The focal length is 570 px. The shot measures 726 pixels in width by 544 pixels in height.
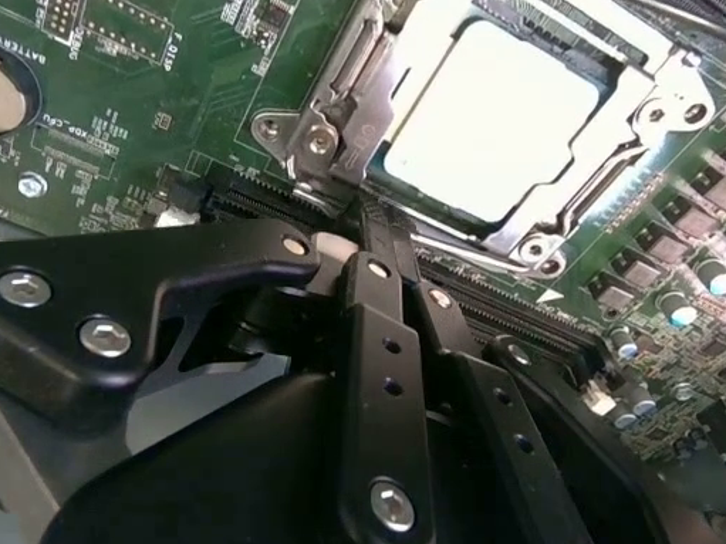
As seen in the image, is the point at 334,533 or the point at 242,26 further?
the point at 242,26

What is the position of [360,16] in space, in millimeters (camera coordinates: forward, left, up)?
(125, 1, 58)

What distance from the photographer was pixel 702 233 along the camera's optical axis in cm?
16.2

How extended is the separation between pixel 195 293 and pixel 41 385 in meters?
0.029

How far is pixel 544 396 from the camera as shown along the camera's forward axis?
0.109 metres

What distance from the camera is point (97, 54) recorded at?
0.434ft

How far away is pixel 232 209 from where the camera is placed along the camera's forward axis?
15.4 centimetres

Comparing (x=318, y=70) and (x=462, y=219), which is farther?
(x=462, y=219)

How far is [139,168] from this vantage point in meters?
0.151

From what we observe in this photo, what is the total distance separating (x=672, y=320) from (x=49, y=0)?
0.194 metres

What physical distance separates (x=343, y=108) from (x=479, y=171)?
39mm

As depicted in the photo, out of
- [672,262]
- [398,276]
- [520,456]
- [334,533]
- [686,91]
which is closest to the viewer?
[334,533]

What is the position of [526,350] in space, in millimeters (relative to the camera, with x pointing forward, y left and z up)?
(123, -35, -17)

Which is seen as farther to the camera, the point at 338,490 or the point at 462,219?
the point at 462,219

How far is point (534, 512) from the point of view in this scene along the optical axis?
7.2 centimetres

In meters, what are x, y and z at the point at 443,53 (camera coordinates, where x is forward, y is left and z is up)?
(0.128, -0.018, 0.050)

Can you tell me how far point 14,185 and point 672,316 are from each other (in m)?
0.200

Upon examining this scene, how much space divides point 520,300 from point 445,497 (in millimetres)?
116

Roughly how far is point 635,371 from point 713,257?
0.168 feet

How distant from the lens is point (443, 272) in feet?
0.572

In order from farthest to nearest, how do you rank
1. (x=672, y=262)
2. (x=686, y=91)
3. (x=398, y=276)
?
(x=672, y=262) → (x=686, y=91) → (x=398, y=276)

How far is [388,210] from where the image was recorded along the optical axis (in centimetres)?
15.1

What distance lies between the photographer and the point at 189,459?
0.064 metres
